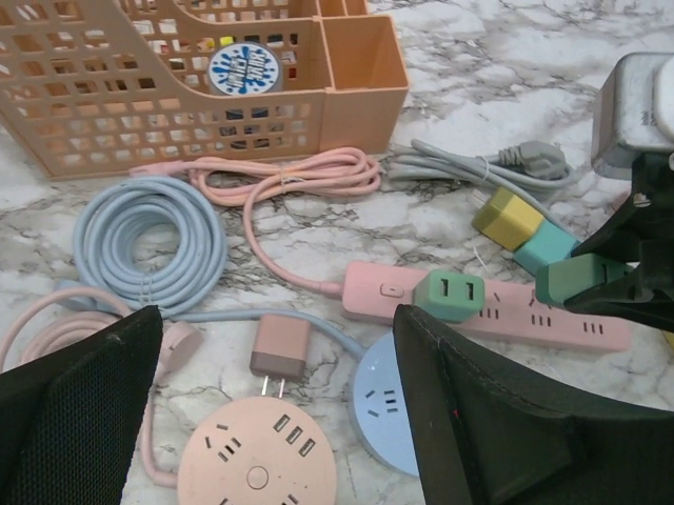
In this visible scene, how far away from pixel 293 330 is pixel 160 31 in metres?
0.27

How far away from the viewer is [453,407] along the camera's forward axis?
0.10 meters

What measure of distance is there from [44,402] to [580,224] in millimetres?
466

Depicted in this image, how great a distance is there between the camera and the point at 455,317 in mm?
339

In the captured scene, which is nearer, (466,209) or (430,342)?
(430,342)

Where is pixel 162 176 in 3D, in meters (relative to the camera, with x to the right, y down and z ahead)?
(-0.138, -0.060, 0.350)

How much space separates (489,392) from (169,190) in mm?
314

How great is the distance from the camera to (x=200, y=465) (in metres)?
0.30

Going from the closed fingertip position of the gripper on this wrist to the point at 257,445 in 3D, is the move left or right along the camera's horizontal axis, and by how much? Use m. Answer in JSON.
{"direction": "left", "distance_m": 0.036}

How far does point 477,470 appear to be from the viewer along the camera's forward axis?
3.41 inches

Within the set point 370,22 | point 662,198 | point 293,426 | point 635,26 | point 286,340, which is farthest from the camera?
point 635,26

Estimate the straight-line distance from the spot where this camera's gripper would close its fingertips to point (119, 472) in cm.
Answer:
6.3

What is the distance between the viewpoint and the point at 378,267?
374 mm

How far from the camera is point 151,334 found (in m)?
0.13

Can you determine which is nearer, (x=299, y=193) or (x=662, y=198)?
(x=662, y=198)

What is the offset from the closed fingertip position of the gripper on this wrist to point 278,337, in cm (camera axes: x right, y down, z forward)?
(-2.5, 4.4, 19.6)

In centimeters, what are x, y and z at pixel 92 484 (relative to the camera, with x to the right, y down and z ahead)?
(-5.3, 5.0, 9.2)

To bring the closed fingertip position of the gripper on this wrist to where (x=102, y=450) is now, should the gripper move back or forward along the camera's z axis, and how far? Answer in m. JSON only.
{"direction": "back", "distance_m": 0.050}

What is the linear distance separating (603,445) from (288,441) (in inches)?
11.43

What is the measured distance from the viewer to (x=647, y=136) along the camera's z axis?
165mm

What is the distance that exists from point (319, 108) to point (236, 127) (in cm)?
7.2

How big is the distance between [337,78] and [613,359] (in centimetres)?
35.7

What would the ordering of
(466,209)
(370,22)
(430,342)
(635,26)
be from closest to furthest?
(430,342) < (370,22) < (466,209) < (635,26)

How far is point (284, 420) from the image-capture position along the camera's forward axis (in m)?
0.32

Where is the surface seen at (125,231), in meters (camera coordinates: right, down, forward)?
(-0.173, -0.017, 0.360)

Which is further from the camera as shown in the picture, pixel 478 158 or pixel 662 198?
pixel 478 158

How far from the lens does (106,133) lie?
35.7 centimetres
